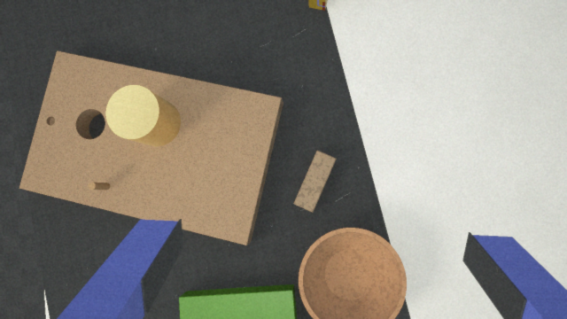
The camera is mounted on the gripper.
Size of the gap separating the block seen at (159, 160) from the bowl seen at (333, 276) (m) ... 0.049 m
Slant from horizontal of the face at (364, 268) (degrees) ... 0°
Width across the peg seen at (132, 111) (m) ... 0.042 m
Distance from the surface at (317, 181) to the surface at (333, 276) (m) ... 0.085 m
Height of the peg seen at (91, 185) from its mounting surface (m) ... 0.023 m
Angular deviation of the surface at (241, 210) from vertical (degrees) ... 90°
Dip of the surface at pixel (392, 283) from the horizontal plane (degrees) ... 56°
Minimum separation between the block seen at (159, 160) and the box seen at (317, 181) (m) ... 0.031 m
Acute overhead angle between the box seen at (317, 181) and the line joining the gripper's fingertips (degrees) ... 69°
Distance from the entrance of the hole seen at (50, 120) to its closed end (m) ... 0.004 m
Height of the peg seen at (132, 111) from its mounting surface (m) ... 0.048 m
